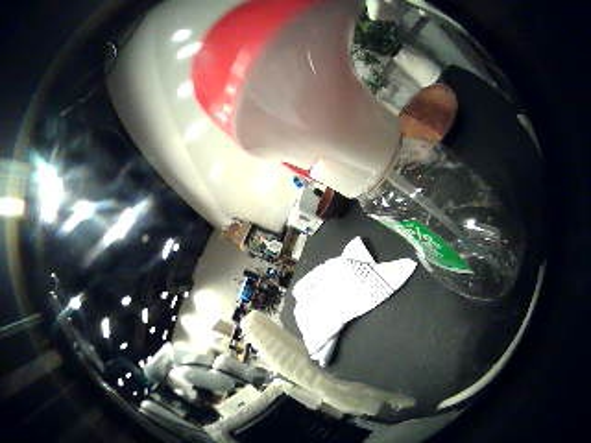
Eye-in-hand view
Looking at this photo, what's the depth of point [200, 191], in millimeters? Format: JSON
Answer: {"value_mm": 2697}
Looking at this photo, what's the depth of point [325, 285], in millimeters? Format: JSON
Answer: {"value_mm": 360}
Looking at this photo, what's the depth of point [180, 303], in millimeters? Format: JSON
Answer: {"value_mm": 4338}
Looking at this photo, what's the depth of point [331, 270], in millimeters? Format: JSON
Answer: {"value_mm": 365}
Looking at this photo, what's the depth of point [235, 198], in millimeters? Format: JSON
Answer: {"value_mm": 1928}
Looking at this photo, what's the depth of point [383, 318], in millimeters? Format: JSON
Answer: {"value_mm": 195}
